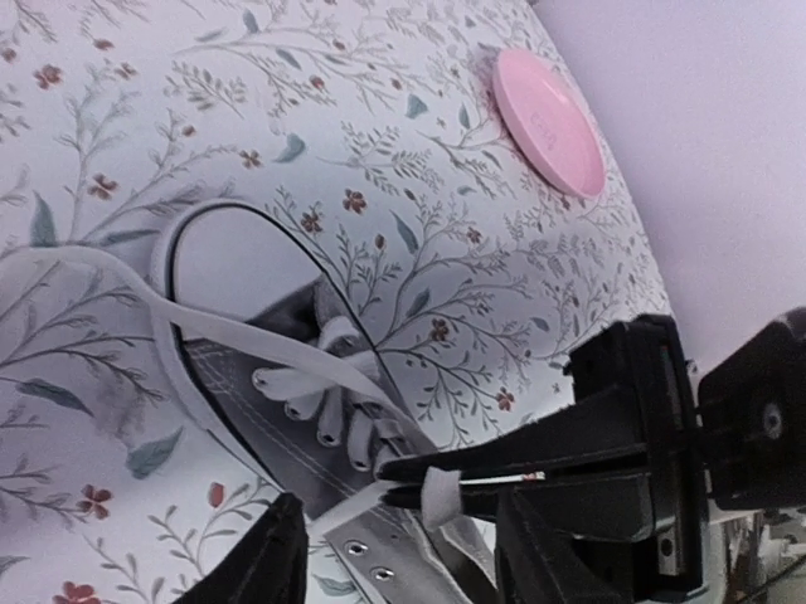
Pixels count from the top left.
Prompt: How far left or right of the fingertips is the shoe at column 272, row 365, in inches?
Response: Estimate: 1.8 inches to the left.

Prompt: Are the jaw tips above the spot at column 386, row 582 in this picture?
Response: Yes.

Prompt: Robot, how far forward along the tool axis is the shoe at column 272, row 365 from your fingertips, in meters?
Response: Roughly 0.060 meters ahead of the tips.

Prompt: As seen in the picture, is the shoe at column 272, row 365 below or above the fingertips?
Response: The shoe at column 272, row 365 appears above the fingertips in the picture.

